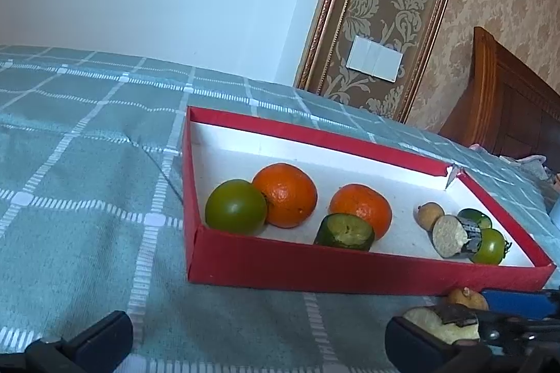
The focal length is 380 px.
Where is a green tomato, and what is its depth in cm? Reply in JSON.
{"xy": [237, 205], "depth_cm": 21.1}
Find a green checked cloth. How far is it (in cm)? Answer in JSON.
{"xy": [19, 205], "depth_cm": 19.8}
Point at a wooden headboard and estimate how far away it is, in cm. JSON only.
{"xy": [508, 112], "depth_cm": 115.3}
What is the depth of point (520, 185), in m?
0.658
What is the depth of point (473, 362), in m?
0.080
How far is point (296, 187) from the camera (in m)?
0.237
